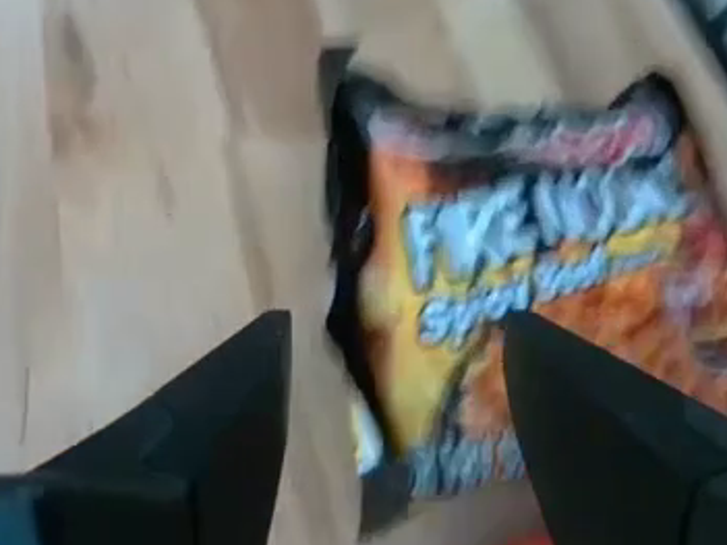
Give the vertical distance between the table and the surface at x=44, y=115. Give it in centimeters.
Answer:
0.0 centimetres
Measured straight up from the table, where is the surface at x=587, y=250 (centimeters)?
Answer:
3.5 centimetres
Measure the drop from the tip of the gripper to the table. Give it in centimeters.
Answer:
6.2 centimetres
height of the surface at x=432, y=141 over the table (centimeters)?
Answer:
3.1 centimetres
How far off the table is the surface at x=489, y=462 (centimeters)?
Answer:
3.1 centimetres
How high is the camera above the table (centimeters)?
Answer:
15.8 centimetres
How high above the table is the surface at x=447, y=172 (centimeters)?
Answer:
3.3 centimetres
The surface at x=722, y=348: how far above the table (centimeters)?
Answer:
3.1 centimetres
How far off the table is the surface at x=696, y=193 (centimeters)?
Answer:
3.2 centimetres
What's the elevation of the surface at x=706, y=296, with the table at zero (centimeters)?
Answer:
3.2 centimetres
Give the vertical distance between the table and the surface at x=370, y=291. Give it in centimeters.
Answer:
2.4 centimetres
